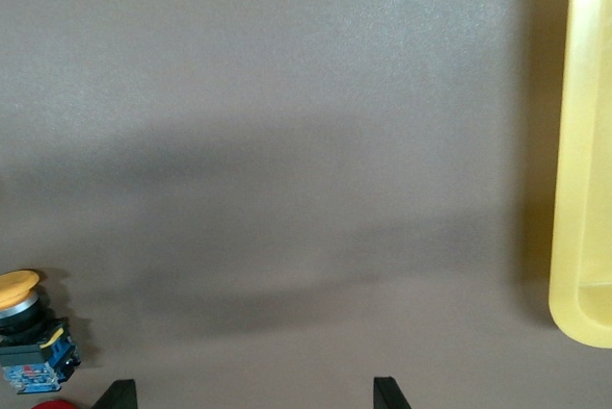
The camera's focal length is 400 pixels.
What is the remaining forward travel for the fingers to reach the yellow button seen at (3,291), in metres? around 0.083 m
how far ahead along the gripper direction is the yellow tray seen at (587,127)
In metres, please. around 0.029 m
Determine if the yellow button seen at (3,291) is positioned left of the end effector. yes
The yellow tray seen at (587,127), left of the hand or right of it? right
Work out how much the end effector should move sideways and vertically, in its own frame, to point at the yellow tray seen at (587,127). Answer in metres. 0.151 m to the right and 0.108 m up
